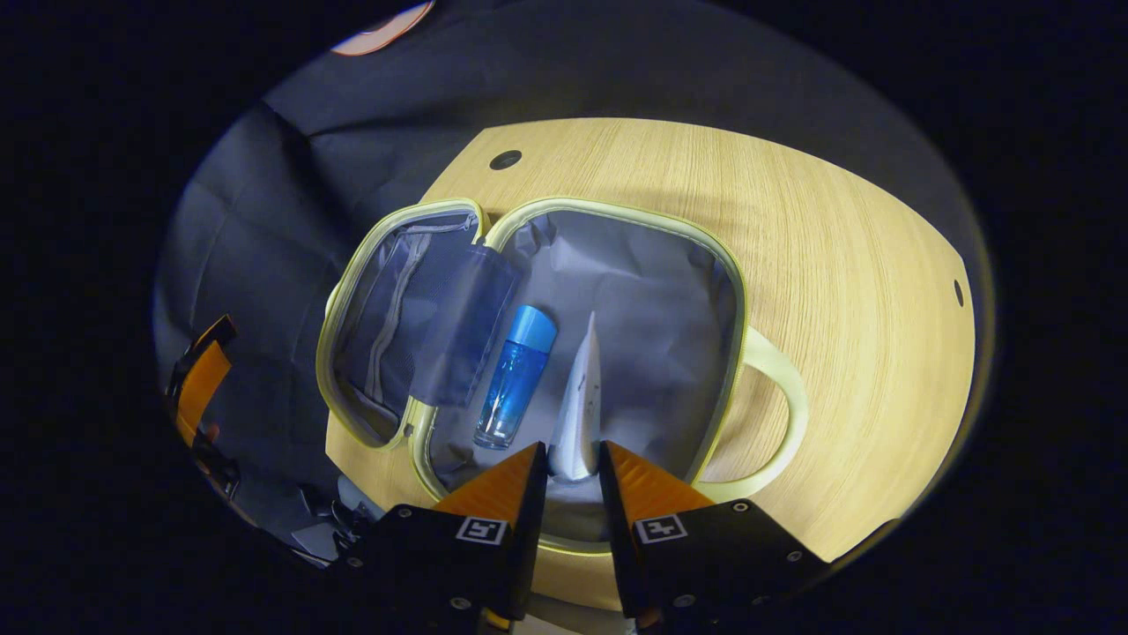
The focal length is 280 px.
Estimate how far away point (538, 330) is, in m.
0.236
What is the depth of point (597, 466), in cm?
12.5
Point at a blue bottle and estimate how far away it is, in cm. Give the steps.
Position in the image: (516, 374)
Edges: (494, 371), (536, 387)
Span in the image = √((536 - 494)² + (387 - 371)²) = 45 px
True span ≈ 3.7 cm
Distance from the camera = focal length · true span / span in the image = 280 · 3.7 / 45 = 23.0 cm
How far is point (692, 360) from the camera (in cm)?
20.3
